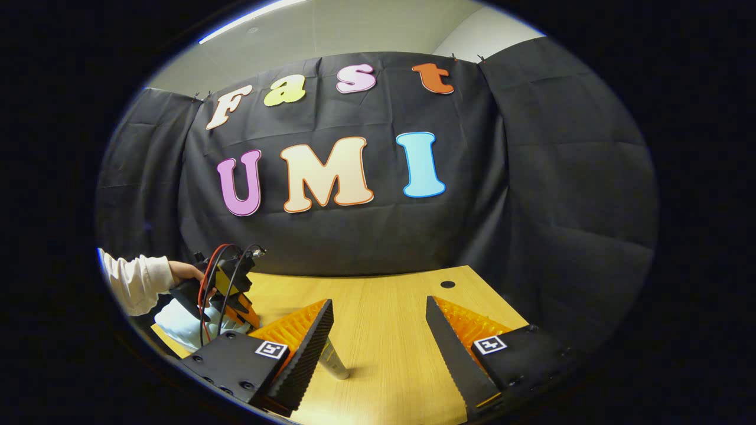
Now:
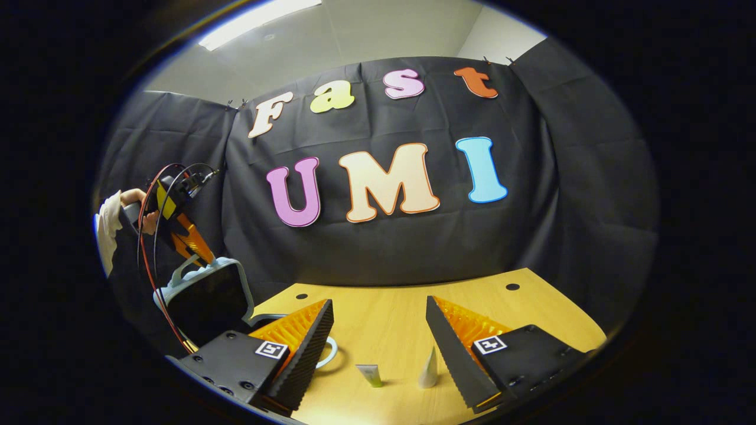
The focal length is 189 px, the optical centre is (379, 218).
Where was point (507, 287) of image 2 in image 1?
[441, 284]
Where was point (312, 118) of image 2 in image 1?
[263, 111]
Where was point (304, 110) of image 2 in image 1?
[258, 103]
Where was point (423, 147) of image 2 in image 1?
[362, 141]
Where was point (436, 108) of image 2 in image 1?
[382, 103]
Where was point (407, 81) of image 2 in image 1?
[360, 75]
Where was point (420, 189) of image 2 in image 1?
[355, 182]
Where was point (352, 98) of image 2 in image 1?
[303, 92]
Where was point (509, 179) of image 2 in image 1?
[449, 175]
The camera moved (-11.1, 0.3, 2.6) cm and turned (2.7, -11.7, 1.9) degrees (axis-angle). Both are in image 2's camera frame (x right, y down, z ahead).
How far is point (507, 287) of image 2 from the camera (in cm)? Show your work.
Same point in image 1: (441, 284)
Lens distortion: too large to triangulate
Depth: about 56.1 cm
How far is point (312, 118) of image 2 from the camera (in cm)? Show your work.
Same point in image 1: (263, 111)
Lens distortion: too large to triangulate
Depth: about 75.6 cm
